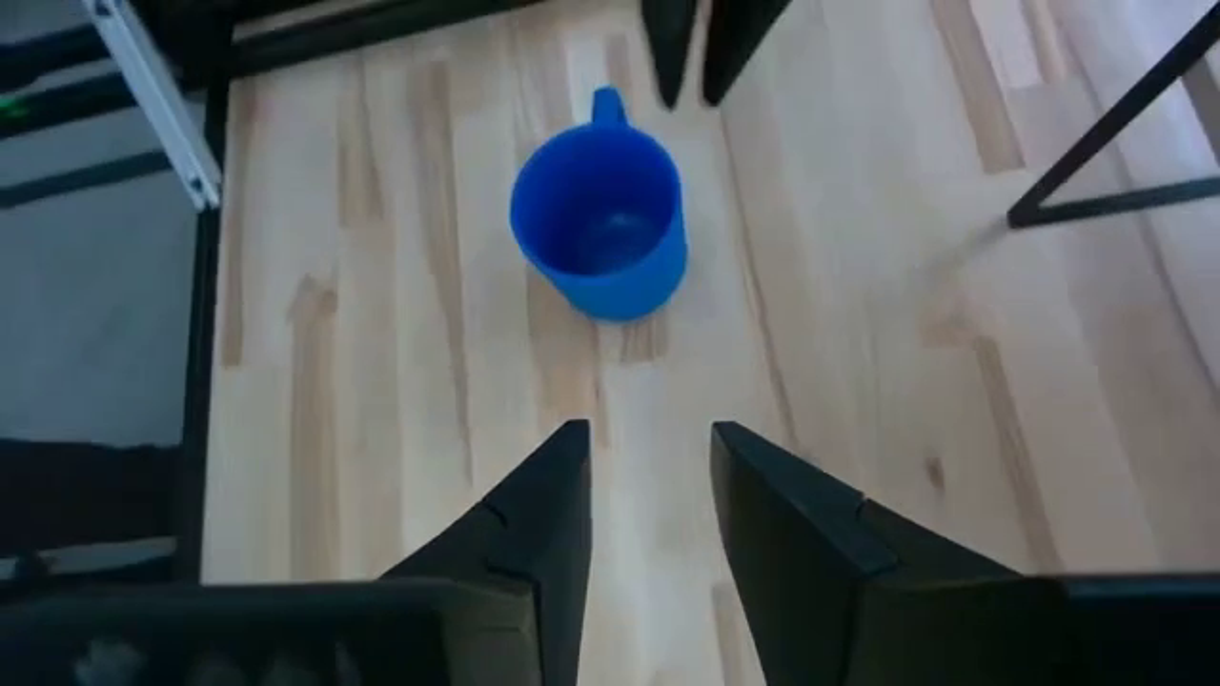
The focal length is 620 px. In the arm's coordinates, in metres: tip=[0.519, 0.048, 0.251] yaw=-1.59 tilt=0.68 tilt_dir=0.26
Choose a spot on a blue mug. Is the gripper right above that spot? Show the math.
Blue mug: at (599, 231)
Spot straight below the gripper: (727, 503)
Gap right in the image: about -0.069 m
Gap up in the image: about 0.162 m
Image right, in the arm's axes = (cos(yaw), sin(yaw)) = (cos(-1.59), sin(-1.59)) = (-0.019, -1.000)
Image up, in the arm's axes = (-sin(yaw), cos(yaw)) = (1.000, -0.019)
Move = gap right * image right + gap up * image up = -0.069 * (-0.019, -1.000) + 0.162 * (1.000, -0.019) = (0.163, 0.066) m
Goal = tip + move = (0.519, 0.048) + (0.163, 0.066) = (0.682, 0.114) m
Length of the move = sqrt(0.163^2 + 0.066^2) = 0.176 m
Lined up (within 0.02 m)? 0.176 >= 0.02, so no
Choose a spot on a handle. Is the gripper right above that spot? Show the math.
Handle: at (607, 101)
Spot straight below the gripper: (727, 503)
Gap right in the image: about -0.050 m
Gap up in the image: about 0.204 m
Image right, in the arm's axes = (cos(yaw), sin(yaw)) = (cos(-1.59), sin(-1.59)) = (-0.019, -1.000)
Image up, in the arm's axes = (-sin(yaw), cos(yaw)) = (1.000, -0.019)
Move = gap right * image right + gap up * image up = -0.050 * (-0.019, -1.000) + 0.204 * (1.000, -0.019) = (0.205, 0.046) m
Goal = tip + move = (0.519, 0.048) + (0.205, 0.046) = (0.724, 0.094) m
Length of the move = sqrt(0.205^2 + 0.046^2) = 0.210 m
Lined up (within 0.02 m)? 0.210 >= 0.02, so no
